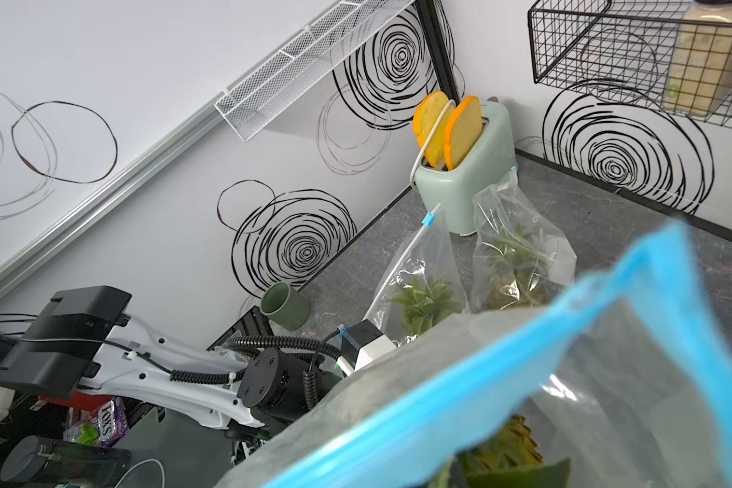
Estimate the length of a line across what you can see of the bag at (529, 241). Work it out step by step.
Real size ≈ 13.2 cm
Opposite edges: (477, 240), (568, 243)
Size in the image = sqrt((568 - 477)^2 + (243 - 240)^2) = 91 px
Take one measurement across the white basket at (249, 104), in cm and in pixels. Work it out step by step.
Real size ≈ 9.3 cm
Opposite edges: (308, 24), (340, 62)
Size in the image = sqrt((340 - 308)^2 + (62 - 24)^2) = 50 px
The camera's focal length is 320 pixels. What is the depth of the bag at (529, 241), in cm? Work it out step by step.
Distance = focal length * real size / size in the image = 320 * 13.2 / 91 = 46.4 cm
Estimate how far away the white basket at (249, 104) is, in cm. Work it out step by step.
Distance = focal length * real size / size in the image = 320 * 9.3 / 50 = 59.5 cm
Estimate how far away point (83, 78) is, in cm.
48.7
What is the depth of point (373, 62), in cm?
72.9
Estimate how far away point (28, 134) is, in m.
0.481
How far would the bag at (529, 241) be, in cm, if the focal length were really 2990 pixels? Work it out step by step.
Distance = focal length * real size / size in the image = 2990 * 13.2 / 91 = 433.7 cm
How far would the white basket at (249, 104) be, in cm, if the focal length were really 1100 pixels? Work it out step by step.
Distance = focal length * real size / size in the image = 1100 * 9.3 / 50 = 204.6 cm
